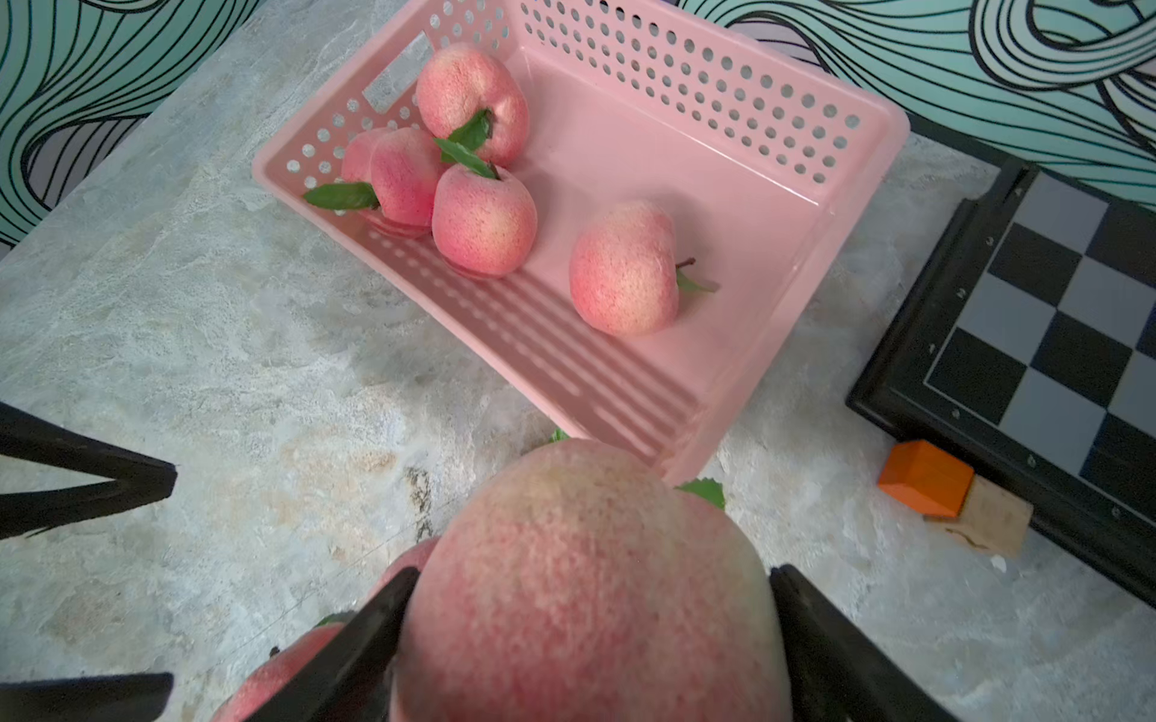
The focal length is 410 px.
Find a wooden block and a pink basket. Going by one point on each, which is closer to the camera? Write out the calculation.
Wooden block: pixel (925, 477), depth ≈ 22.8 cm
Pink basket: pixel (676, 116), depth ≈ 32.7 cm
Compare the depths: 22.8 < 32.7
Closer to the camera: wooden block
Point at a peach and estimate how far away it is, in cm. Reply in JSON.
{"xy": [463, 81], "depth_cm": 28.7}
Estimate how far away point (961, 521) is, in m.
0.220
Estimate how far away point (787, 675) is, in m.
0.074
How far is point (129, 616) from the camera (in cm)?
28.3
